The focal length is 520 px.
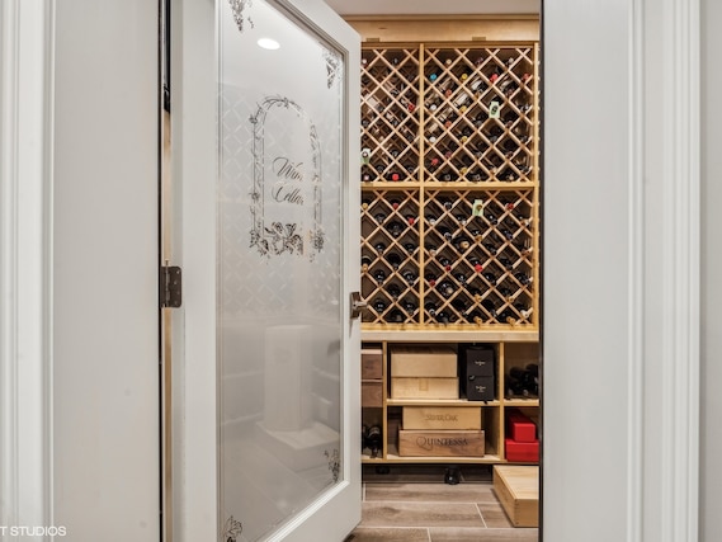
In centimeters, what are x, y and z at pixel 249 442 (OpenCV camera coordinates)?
(-32, 49, 148)

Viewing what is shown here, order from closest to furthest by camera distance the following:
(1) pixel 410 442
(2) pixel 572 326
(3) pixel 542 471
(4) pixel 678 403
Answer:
(4) pixel 678 403, (2) pixel 572 326, (3) pixel 542 471, (1) pixel 410 442

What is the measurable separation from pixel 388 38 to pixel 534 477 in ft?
7.79

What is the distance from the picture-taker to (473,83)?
292 centimetres

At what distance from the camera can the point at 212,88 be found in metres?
1.29

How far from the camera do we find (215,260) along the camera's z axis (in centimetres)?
130

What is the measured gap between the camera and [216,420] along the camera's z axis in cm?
133

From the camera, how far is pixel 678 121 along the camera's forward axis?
0.72 m

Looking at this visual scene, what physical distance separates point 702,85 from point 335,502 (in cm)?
166

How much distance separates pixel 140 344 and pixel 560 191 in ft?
3.19

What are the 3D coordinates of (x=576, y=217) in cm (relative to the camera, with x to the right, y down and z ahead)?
(44, -11, 105)

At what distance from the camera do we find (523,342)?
2929 millimetres

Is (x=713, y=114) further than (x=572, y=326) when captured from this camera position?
No

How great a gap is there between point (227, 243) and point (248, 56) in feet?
1.76

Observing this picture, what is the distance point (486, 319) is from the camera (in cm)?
297

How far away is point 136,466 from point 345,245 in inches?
42.4

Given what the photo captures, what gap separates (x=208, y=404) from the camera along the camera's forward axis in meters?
1.28

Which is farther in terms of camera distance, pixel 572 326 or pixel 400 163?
pixel 400 163

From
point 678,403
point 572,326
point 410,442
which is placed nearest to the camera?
point 678,403

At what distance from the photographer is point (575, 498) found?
1.06 meters

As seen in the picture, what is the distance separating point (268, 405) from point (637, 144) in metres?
1.21

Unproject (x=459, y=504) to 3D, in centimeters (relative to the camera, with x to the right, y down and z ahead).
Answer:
(46, 108, 240)

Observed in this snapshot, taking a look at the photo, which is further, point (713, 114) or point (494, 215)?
point (494, 215)
